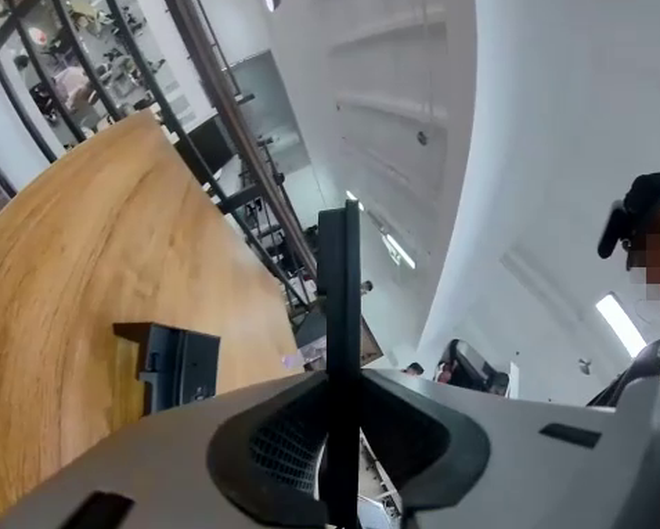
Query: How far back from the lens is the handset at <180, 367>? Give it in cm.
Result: 20.0 cm
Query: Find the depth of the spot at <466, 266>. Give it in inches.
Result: 81.6 in
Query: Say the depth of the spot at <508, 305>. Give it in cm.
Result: 251.4 cm
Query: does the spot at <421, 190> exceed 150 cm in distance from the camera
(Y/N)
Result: Y
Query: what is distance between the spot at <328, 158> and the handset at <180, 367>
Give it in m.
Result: 6.687 m
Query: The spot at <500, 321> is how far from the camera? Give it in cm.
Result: 278.2 cm
